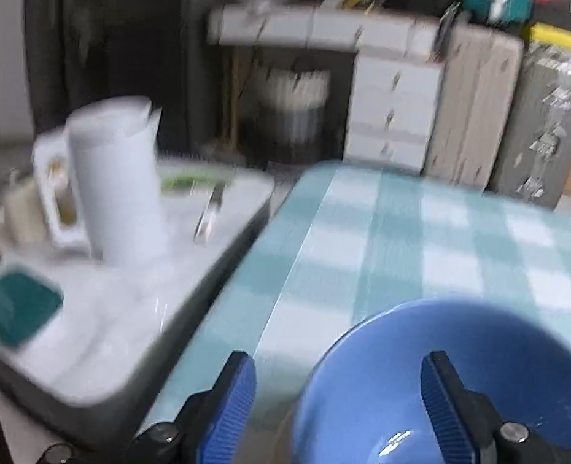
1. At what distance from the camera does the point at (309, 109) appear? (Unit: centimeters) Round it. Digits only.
158
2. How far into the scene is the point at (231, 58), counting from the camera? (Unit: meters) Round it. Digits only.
1.67
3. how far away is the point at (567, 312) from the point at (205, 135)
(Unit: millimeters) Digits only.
1795
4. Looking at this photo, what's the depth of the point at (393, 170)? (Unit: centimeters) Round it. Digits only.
159
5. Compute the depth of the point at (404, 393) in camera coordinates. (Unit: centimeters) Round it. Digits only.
19
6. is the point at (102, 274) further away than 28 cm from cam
Yes.
